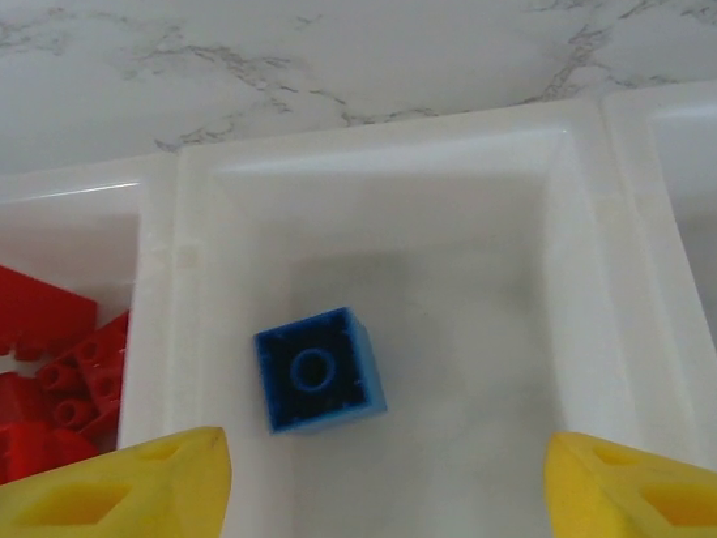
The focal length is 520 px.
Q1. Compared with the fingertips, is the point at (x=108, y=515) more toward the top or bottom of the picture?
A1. The point at (x=108, y=515) is closer to the bottom edge than the fingertips.

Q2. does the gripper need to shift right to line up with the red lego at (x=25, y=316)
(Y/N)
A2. N

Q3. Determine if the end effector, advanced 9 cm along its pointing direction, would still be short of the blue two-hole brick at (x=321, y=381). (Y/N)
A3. N

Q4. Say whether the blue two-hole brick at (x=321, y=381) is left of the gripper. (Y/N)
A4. Y

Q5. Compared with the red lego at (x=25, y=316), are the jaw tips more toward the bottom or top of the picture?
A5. The jaw tips are nearer the bottom of the picture than the red lego at (x=25, y=316).

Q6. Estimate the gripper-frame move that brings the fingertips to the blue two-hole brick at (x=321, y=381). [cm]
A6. The gripper should go 2.1 cm to the left, 3.2 cm down and 6.2 cm forward.

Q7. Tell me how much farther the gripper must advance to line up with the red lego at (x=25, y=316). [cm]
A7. 8.4 cm from the fingertips.

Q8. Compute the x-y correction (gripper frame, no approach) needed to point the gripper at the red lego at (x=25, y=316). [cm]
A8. Aligning the claw with the red lego at (x=25, y=316) in gripper coordinates takes 12.8 cm to the left and 2.2 cm down.

